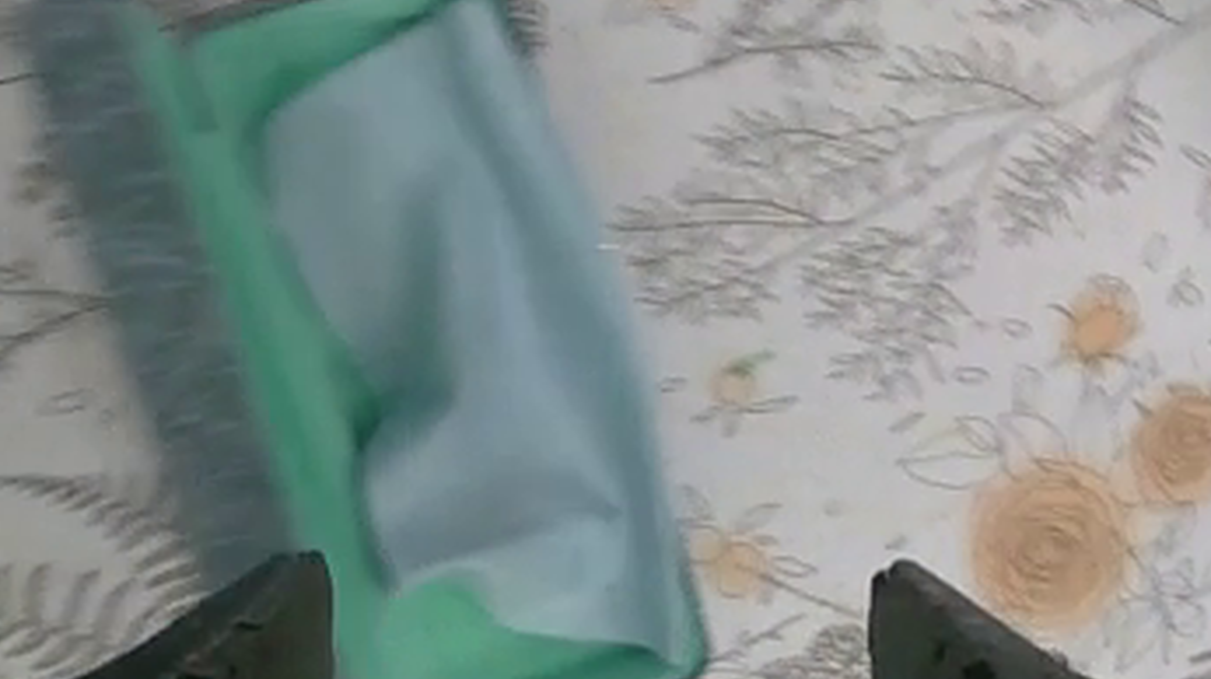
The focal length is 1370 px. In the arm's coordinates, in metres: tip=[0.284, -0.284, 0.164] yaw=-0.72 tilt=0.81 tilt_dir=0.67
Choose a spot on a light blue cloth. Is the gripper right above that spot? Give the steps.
Light blue cloth: pixel (470, 344)
Spot straight below the gripper: (472, 457)
Error right in the image ≈ 0.000 m
Error up in the image ≈ 0.023 m
Image right, in the arm's axes = (cos(yaw), sin(yaw)) = (cos(-0.72), sin(-0.72)) = (0.752, -0.659)
Image up, in the arm's axes = (-sin(yaw), cos(yaw)) = (0.659, 0.752)
Move = error right × image right + error up × image up = 0.000 × (0.752, -0.659) + 0.023 × (0.659, 0.752) = (0.015, 0.017) m
Target = tip + move = (0.284, -0.284) + (0.015, 0.017) = (0.299, -0.267) m
Distance to move = √(0.015² + 0.017²) = 0.023 m
Lined up (within 0.02 m)? 0.023 ≥ 0.02, so no
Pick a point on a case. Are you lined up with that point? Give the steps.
Case: pixel (414, 400)
Spot straight below the gripper: (472, 457)
Error right in the image ≈ -0.011 m
Error up in the image ≈ 0.011 m
Image right, in the arm's axes = (cos(yaw), sin(yaw)) = (cos(-0.72), sin(-0.72)) = (0.752, -0.659)
Image up, in the arm's axes = (-sin(yaw), cos(yaw)) = (0.659, 0.752)
Move = error right × image right + error up × image up = -0.011 × (0.752, -0.659) + 0.011 × (0.659, 0.752) = (-0.001, 0.016) m
Target = tip + move = (0.284, -0.284) + (-0.001, 0.016) = (0.283, -0.268) m
Distance to move = √((-0.001)² + 0.016²) = 0.016 m
Lined up (within 0.02 m)? 0.016 < 0.02, so yes
